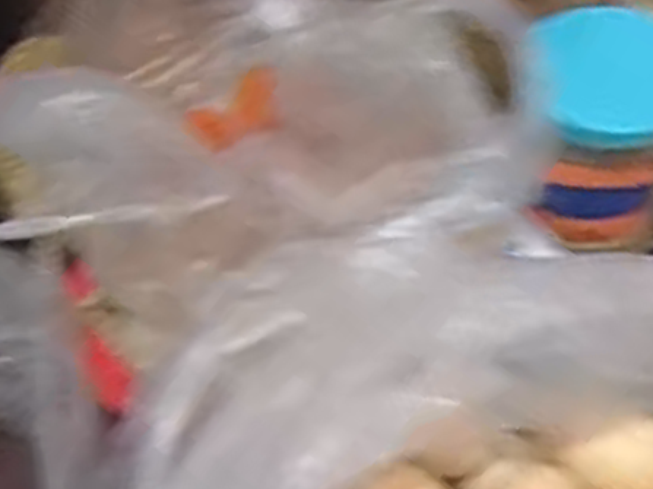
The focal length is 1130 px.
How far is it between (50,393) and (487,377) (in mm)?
191

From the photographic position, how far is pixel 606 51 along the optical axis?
0.55 meters

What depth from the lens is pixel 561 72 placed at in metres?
0.54

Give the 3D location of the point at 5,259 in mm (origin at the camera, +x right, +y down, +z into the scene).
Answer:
(-143, 7, 496)

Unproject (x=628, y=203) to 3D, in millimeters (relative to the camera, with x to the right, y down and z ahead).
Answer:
(150, -20, 576)

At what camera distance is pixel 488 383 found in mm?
435

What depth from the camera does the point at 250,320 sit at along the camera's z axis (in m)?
0.42

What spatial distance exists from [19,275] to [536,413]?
231mm

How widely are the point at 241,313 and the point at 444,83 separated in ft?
0.43

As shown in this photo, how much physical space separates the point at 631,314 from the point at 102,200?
20.4 cm

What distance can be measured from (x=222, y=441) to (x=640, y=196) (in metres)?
0.28

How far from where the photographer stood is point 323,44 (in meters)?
0.52

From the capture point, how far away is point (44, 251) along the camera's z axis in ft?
1.66

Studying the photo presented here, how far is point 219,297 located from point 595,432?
17.0 centimetres

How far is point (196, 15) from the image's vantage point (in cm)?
56.3

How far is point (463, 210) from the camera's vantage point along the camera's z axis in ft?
1.60

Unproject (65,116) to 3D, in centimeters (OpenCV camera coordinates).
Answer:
(-9.5, -4.6, 41.0)

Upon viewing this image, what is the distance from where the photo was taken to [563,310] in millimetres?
420
